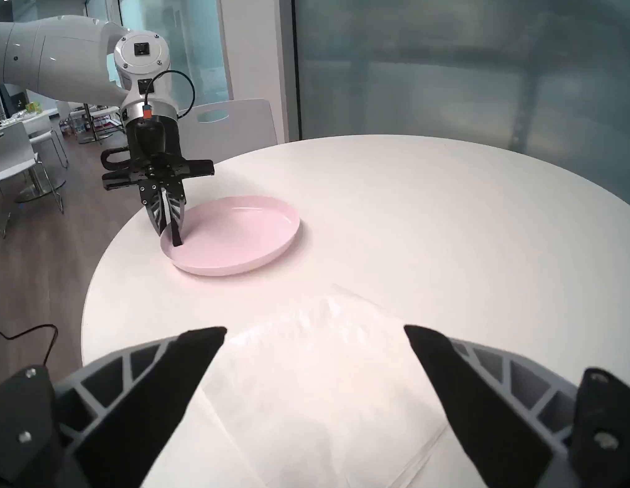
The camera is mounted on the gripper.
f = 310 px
How far back from the spot at (226,453) is the spot at (86,197) along the optical axis (inches)?
Answer:
95.3 inches
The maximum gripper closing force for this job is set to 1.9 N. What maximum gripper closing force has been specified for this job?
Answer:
1.9 N
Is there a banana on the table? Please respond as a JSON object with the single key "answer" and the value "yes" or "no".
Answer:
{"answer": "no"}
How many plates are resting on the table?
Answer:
One plate
Could you estimate how far the point at pixel (322,406) is from the camera (inches)?
Answer:
8.4 inches
Depth reading at the spot at (416,0) (inches)?
Answer:
31.6 inches
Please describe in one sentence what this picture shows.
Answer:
A robot arm with a black gripper holds the edge of a pink plate on a round white table, while the jaws of another gripper appear in the foreground near a thin, whitish sheet.
